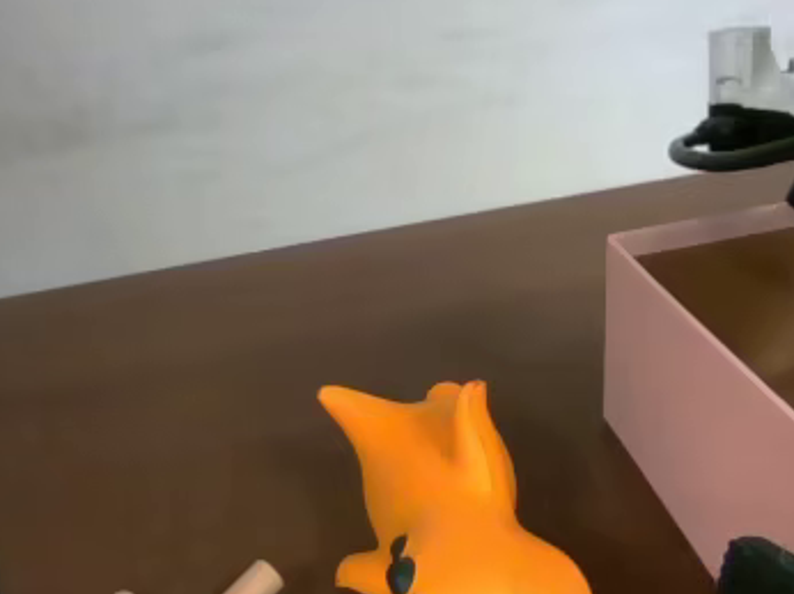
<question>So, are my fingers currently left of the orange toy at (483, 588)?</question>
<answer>Yes</answer>
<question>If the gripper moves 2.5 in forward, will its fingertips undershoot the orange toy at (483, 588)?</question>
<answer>Yes</answer>
